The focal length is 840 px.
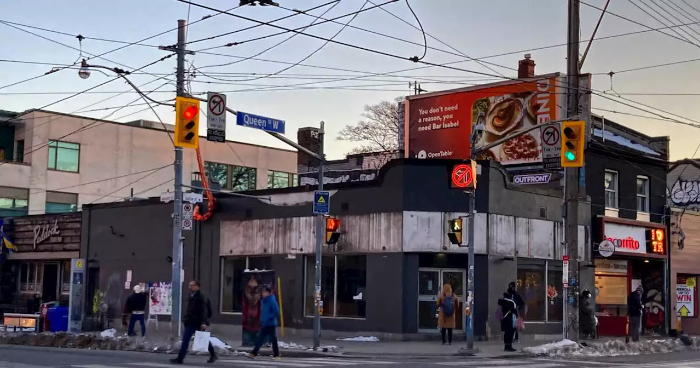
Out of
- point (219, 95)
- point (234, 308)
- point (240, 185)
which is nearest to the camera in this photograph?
point (219, 95)

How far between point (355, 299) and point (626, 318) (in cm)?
1151

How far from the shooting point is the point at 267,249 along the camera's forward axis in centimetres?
3008

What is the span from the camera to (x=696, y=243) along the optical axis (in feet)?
121

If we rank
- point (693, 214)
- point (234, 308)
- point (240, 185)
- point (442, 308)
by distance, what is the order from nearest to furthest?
point (442, 308) < point (234, 308) < point (693, 214) < point (240, 185)

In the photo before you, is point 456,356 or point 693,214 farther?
point 693,214

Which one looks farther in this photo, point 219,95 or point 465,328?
point 465,328

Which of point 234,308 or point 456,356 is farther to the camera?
point 234,308

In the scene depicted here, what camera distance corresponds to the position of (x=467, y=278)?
25453 millimetres

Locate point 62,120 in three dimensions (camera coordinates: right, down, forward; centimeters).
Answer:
(-1701, -377, 4972)

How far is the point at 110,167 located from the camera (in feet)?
172

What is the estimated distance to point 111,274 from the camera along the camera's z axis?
35094 mm

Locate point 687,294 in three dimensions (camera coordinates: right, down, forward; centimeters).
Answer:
(1446, 475, 3603)

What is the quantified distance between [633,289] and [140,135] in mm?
32683

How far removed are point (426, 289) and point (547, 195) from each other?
623 centimetres

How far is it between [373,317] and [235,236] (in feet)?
22.2

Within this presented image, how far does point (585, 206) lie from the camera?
3170cm

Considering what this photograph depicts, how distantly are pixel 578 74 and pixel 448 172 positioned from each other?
480 centimetres

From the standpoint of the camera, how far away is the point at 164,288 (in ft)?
102

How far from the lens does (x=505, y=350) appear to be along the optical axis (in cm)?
2358

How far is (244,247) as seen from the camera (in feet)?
101

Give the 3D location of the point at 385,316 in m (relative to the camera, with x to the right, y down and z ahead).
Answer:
(1.13, 4.21, 26.80)

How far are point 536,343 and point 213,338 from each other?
1095cm
